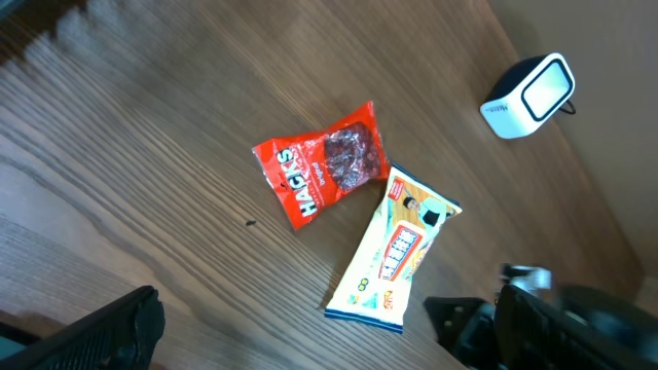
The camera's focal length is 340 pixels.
Only counting the approach direction, the red foil packet @ (316, 163) is forward of the fingertip plane by 307 mm.
The horizontal offset in the image from the tool tip to the yellow wipes pack @ (412, 214) is 120 mm right.
The yellow wipes pack @ (412, 214) lies ahead of the gripper tips, along the gripper axis, by 347 mm.
The horizontal offset in the image from the tool tip to the red foil packet @ (316, 163) is 17 mm left.
